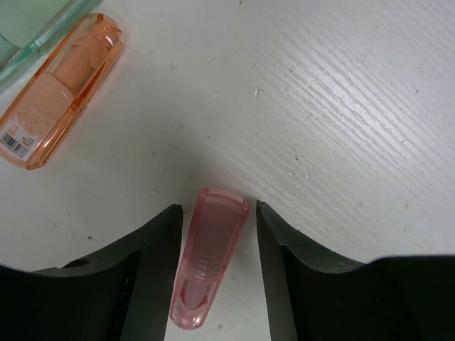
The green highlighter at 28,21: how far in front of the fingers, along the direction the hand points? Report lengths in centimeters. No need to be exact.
roughly 5 cm
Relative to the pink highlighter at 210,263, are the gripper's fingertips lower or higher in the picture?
higher
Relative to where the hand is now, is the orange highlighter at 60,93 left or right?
left
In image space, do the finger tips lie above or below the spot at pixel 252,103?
below
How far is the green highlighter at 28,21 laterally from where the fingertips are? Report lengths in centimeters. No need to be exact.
left: 8 cm
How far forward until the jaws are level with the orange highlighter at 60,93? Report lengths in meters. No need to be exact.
roughly 0.03 m
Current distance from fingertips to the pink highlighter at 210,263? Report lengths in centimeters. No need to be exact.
roughly 3 cm
